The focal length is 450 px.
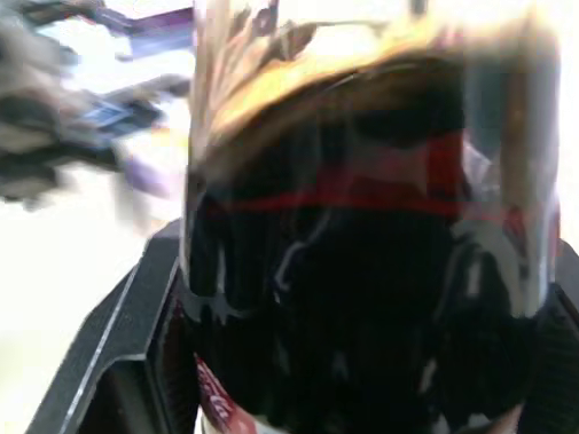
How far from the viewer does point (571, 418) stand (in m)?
0.063

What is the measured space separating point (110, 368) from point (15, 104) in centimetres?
19.2

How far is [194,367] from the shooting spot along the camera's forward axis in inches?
2.68

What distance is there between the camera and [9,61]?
18.4 cm

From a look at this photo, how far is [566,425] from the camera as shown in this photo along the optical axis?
2.49 inches

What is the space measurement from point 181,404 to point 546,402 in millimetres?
52

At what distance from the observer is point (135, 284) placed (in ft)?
0.221

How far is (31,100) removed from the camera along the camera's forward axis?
204 millimetres

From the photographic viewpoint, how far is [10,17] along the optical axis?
178 millimetres

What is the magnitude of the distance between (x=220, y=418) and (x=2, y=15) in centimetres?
19.0

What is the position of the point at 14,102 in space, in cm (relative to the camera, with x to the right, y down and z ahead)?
(-12.6, -5.3, 20.0)

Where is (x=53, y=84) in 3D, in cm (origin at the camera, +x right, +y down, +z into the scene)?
(-11.2, -6.3, 20.7)

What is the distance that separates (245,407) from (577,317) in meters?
0.047

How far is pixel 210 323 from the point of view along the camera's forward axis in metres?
0.062

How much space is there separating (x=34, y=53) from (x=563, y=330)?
0.215m

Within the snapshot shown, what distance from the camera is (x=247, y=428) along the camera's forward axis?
6.2 centimetres

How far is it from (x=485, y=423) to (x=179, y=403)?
0.042m

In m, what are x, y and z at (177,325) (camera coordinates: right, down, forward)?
(-0.016, 0.015, 0.064)
